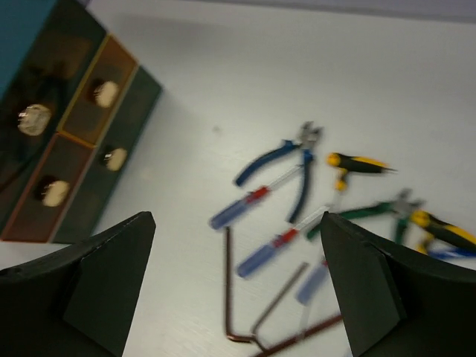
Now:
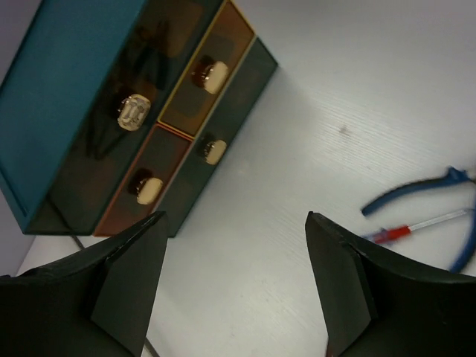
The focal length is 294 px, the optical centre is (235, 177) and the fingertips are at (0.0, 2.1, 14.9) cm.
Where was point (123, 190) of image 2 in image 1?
[28, 197]
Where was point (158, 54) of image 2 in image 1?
[57, 85]
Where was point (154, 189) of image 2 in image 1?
[61, 191]
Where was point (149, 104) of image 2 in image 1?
[49, 113]
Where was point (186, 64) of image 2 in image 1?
[79, 82]
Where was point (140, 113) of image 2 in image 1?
[41, 120]
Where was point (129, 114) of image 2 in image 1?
[30, 121]
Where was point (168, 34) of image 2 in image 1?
[64, 66]
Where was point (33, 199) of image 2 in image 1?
out of view
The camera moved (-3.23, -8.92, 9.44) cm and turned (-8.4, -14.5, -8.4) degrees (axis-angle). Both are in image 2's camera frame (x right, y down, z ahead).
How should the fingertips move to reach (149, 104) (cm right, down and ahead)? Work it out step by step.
In image 1: (49, 113)
Lens distortion: small
Corrected for the turn = (49, 113) rotated by (8.4, 14.5, 8.4) degrees = (148, 56)
Disparity in y = 56 - 104 = -48 px
Pixels from centre = 56 - 177 = -121 px
Depth = (focal length × move down - pixels from centre × move ahead) / disparity = (294 × (-8.92) - (-121) × 9.44) / (-48) = (-2622.48 - (-1142.24)) / (-48) = -1480.24 / (-48) = 30.8 cm
Right of the camera = (x - centre x) × depth / focal length = (149 - 235) × 30.8 / 294 = -9.0 cm
Down from the camera = (y - centre y) × depth / focal length = (104 - 177) × 30.8 / 294 = -7.6 cm
Offset = (right, down, depth) - fingertips = (-9.0, -7.6, 30.8) - (0.0, 2.1, 14.9) = (-9.0, -9.7, 15.9) cm
Is that point where the fingertips would close? no
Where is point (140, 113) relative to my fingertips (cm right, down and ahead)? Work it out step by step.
In image 1: (41, 120)
Lens distortion: small
Corrected for the turn = (41, 120) rotated by (8.4, 14.5, 8.4) degrees = (140, 62)
Disparity in y = 62 - 113 = -51 px
Pixels from centre = 62 - 177 = -115 px
Depth = (focal length × move down - pixels from centre × move ahead) / disparity = (294 × (-8.92) - (-115) × 9.44) / (-51) = (-2622.48 - (-1085.6)) / (-51) = -1536.88 / (-51) = 30.1 cm
Right of the camera = (x - centre x) × depth / focal length = (140 - 235) × 30.1 / 294 = -9.7 cm
Down from the camera = (y - centre y) × depth / focal length = (113 - 177) × 30.1 / 294 = -6.6 cm
Offset = (right, down, depth) - fingertips = (-9.7, -6.6, 30.1) - (0.0, 2.1, 14.9) = (-9.7, -8.7, 15.2) cm
Is that point where the fingertips would close? no
